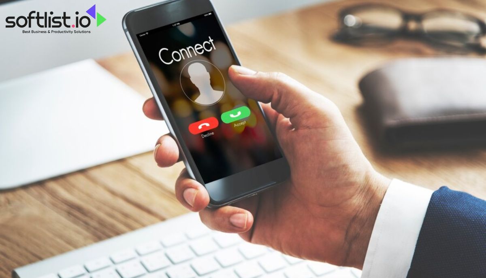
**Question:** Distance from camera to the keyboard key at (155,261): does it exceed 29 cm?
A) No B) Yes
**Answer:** B

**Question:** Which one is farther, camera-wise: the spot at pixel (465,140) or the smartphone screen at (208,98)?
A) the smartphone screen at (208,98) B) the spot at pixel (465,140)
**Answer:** B

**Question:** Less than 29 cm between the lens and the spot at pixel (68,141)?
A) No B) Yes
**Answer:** A

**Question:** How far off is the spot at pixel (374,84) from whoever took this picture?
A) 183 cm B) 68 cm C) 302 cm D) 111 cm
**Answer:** B

